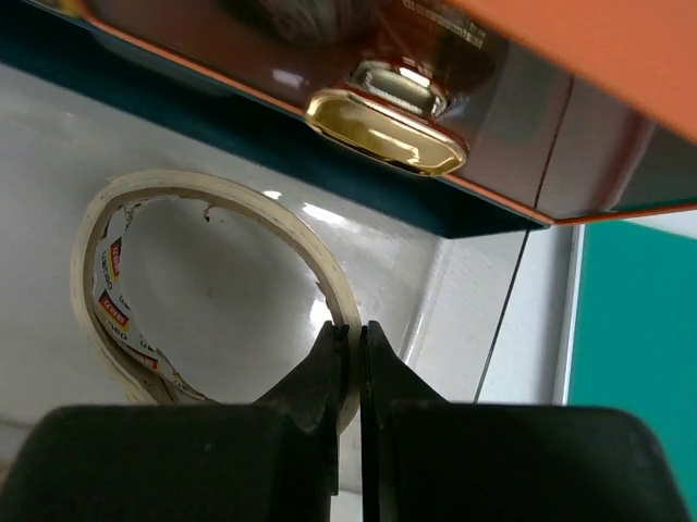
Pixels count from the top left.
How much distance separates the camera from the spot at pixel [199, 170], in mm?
roughly 196 millimetres

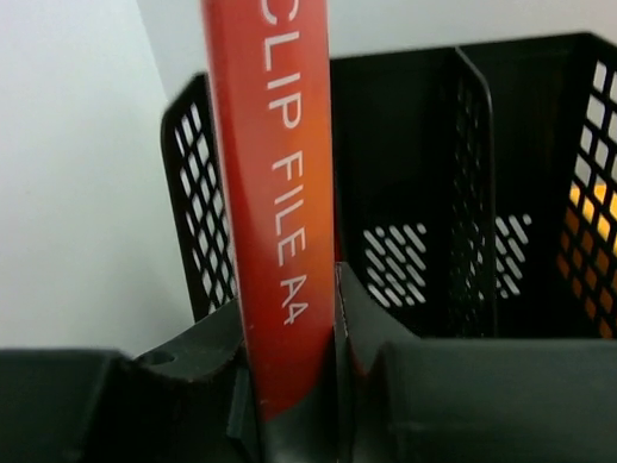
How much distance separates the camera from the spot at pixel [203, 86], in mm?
roughly 293 millimetres

